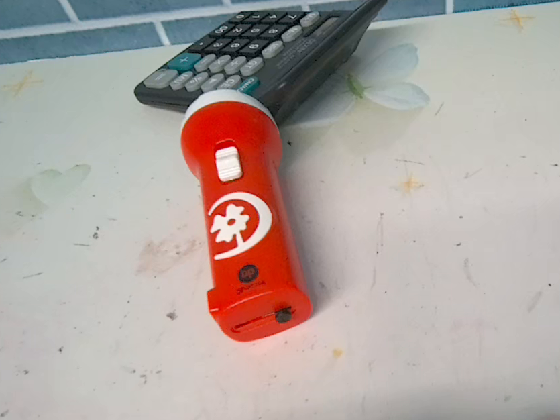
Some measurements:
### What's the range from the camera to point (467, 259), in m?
0.200 m

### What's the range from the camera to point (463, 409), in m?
0.153 m

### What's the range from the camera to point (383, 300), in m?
0.197 m

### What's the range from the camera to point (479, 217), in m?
0.217 m

